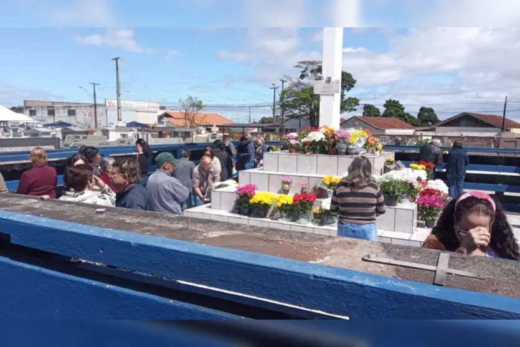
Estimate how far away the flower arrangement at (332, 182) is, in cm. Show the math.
Edge pixels: (321, 179), (341, 179)
Real span ≈ 33.3 cm
Span in the image = 341 - 321 = 20 px
Focal length ≈ 420 px
Depth = focal length * real span / span in the image = 420 * 33.3 / 20 = 699.3 cm
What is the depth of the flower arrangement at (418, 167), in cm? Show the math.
Edge pixels: (409, 165), (426, 167)
Real span ≈ 37.2 cm
Span in the image = sqrt((426 - 409)^2 + (167 - 165)^2) = 17 px
Depth = focal length * real span / span in the image = 420 * 37.2 / 17 = 919.1 cm
